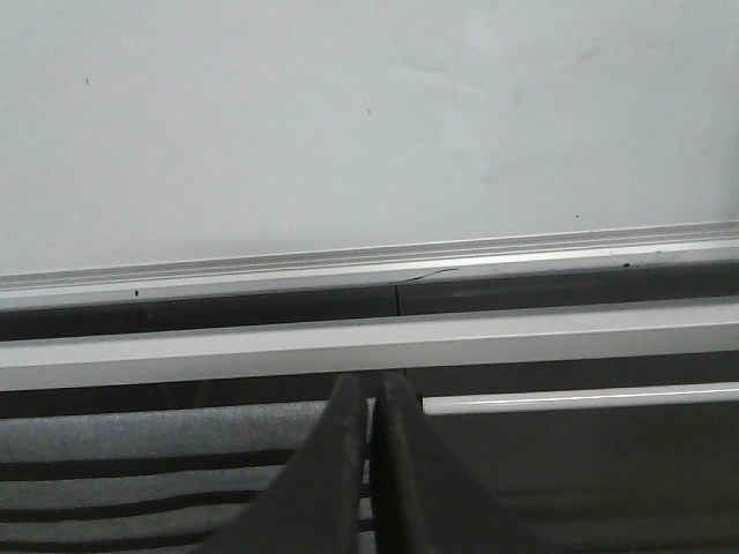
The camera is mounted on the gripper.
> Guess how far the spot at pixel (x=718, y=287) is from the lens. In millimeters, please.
268
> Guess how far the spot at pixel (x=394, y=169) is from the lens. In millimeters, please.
231
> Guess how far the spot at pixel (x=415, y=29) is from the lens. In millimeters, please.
199
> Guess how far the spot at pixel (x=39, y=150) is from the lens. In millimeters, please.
230
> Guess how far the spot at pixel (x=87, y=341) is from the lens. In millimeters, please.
297
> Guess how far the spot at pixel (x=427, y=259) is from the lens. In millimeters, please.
256
